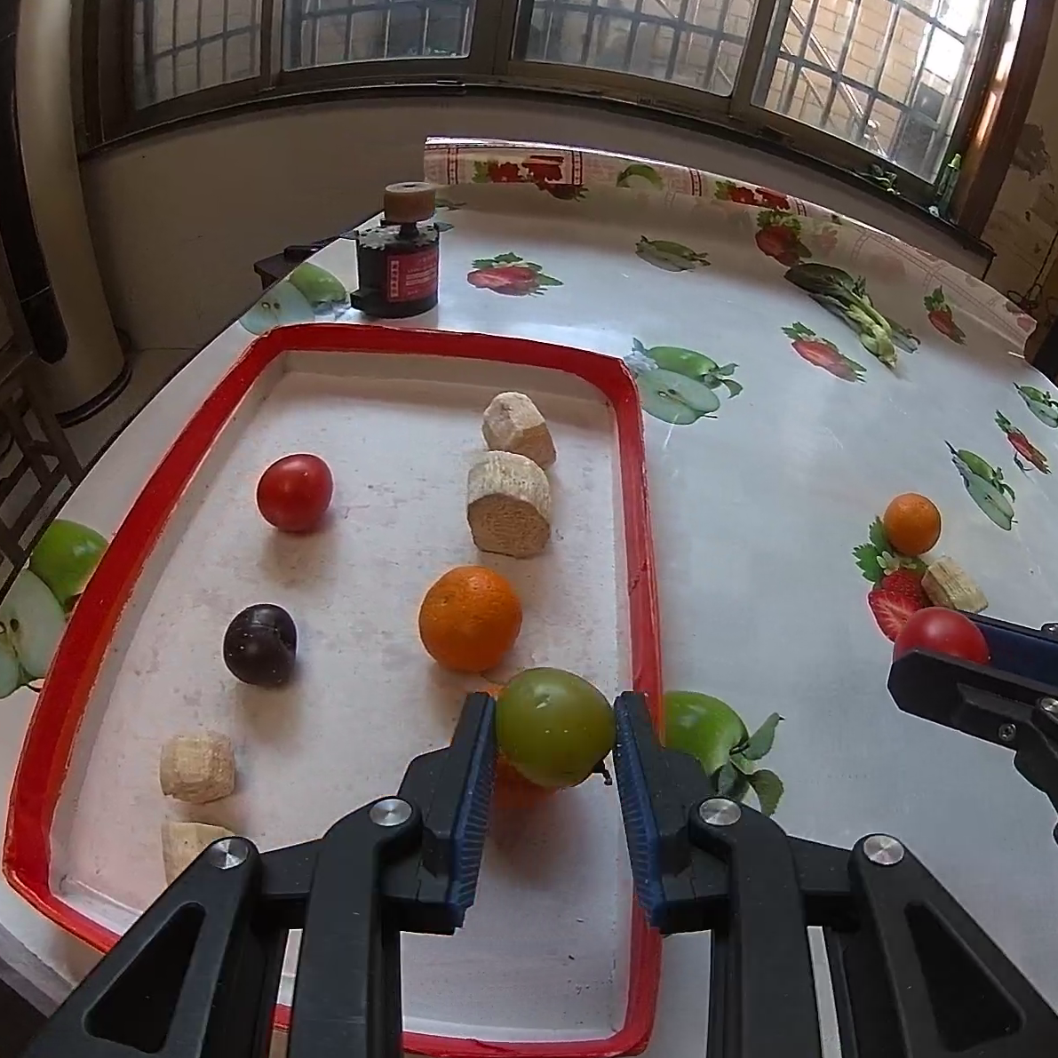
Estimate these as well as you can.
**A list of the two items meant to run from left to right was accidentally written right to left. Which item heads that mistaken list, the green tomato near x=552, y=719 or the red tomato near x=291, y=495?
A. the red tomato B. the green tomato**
B.

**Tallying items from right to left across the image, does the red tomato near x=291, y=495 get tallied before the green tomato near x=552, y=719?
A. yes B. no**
B.

